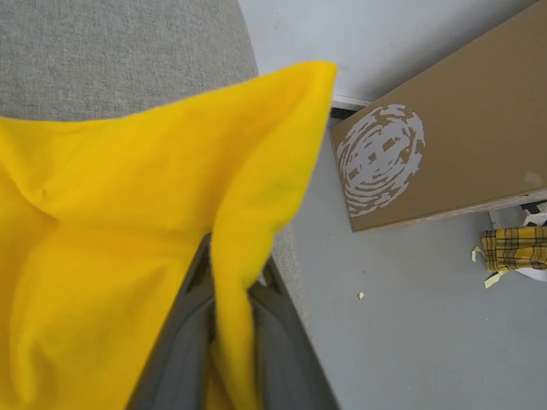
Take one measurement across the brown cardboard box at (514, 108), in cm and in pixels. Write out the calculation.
Physical size ≈ 25.1 cm
Endpoints: (495, 28), (536, 199)
Apparent size = √((536 - 495)² + (199 - 28)²) = 176 px
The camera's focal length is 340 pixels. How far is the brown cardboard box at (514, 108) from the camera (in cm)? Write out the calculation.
Distance from the camera = focal length × physical size / apparent size = 340 × 25.1 / 176 = 48.5 cm
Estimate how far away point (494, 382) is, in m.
0.78
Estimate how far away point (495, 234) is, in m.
1.01
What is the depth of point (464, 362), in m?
0.76
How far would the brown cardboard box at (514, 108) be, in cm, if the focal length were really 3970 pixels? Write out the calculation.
Distance from the camera = focal length × physical size / apparent size = 3970 × 25.1 / 176 = 566.2 cm
